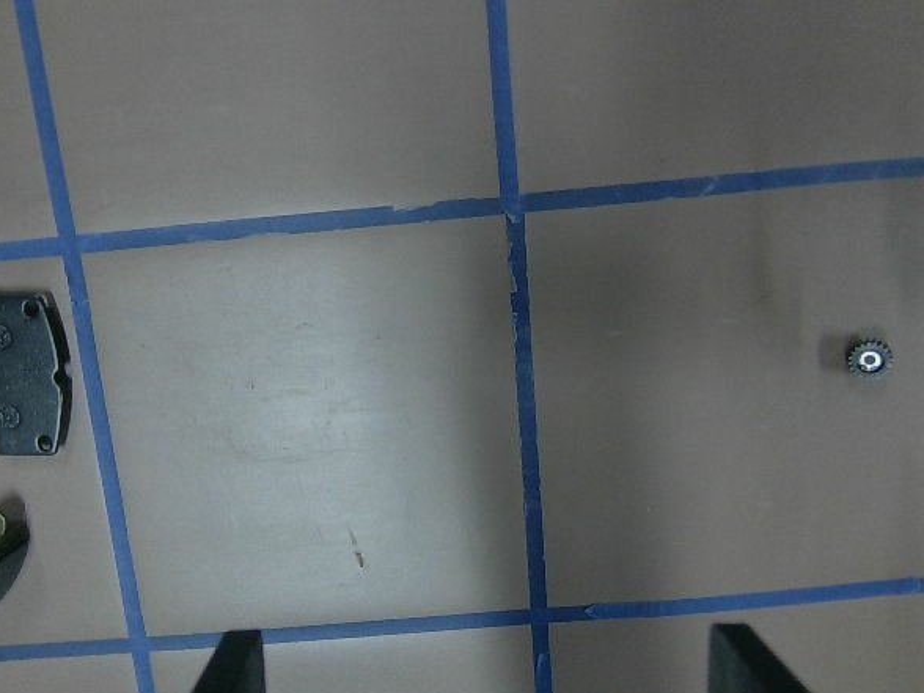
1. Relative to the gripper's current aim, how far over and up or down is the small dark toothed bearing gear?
Roughly 8.9 inches to the right and 1.7 inches up.
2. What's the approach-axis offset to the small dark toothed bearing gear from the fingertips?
9.6 inches along the approach axis.
